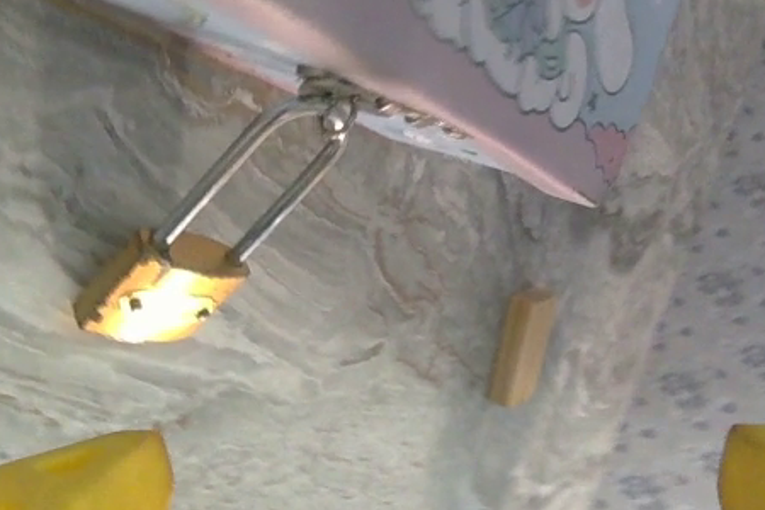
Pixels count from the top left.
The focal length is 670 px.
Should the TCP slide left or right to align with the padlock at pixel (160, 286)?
left

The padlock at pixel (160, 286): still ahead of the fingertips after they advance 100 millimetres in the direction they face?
no

